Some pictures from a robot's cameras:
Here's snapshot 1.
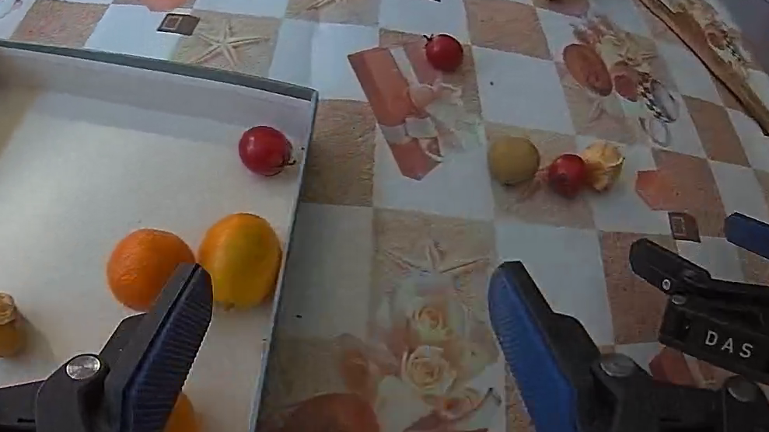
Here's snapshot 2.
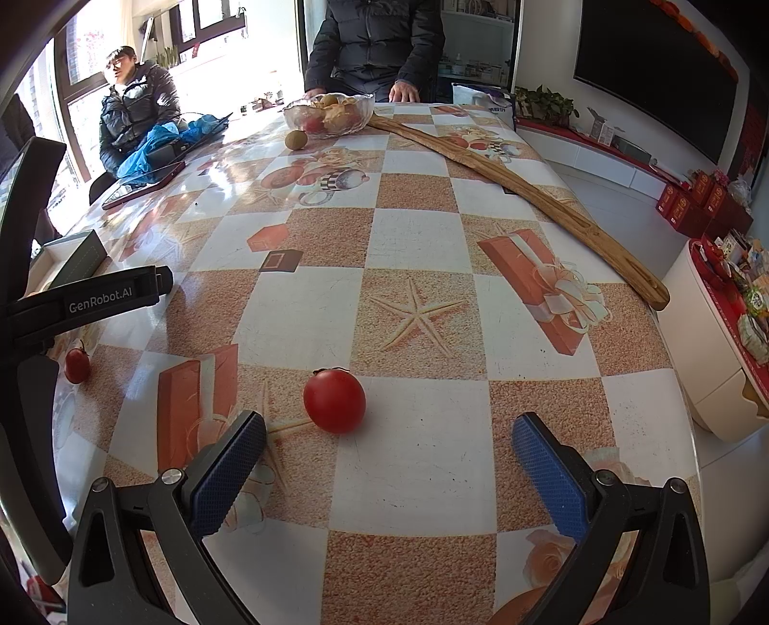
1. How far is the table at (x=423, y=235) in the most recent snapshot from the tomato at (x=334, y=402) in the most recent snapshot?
12.6 centimetres
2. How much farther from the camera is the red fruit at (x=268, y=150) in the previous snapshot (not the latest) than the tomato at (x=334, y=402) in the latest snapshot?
11.6 centimetres
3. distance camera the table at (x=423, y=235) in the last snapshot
18.3 centimetres
